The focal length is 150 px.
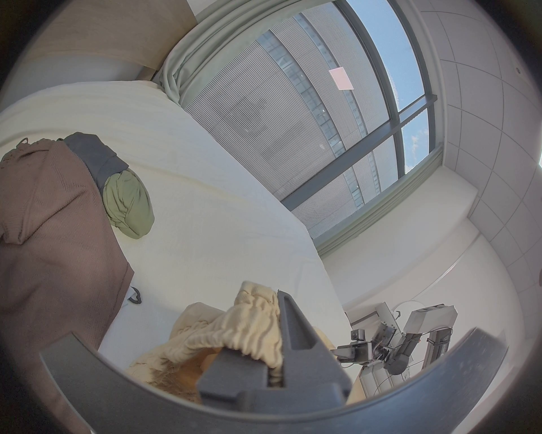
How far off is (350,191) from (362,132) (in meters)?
0.675

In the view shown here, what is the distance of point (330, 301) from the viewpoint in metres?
0.826

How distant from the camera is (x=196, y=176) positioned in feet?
1.537

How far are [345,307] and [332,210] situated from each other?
140.3 centimetres

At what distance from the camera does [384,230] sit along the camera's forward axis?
173.1cm

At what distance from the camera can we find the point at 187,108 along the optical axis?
32.77 inches

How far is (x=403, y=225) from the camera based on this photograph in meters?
1.580

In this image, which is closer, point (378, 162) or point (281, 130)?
point (281, 130)

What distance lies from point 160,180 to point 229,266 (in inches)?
11.32

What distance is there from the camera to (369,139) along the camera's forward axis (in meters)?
1.245

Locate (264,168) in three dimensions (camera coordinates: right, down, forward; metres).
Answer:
(-0.060, -0.447, 1.316)

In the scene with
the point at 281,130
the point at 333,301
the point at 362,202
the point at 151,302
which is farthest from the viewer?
the point at 362,202

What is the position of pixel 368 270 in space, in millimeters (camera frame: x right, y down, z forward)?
(1285, 697, 1646)

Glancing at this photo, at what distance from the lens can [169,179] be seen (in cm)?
34.7

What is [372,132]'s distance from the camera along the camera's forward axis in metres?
1.246

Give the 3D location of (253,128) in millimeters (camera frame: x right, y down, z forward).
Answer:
(-139, -707, 1051)

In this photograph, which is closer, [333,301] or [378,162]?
[333,301]

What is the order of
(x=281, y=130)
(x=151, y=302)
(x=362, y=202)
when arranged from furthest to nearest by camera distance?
(x=362, y=202) → (x=281, y=130) → (x=151, y=302)

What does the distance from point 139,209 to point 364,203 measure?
2.160 m

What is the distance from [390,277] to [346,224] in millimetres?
905

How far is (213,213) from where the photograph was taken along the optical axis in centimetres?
43.7

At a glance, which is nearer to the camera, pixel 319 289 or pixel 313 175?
pixel 319 289

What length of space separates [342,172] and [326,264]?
1.318 metres
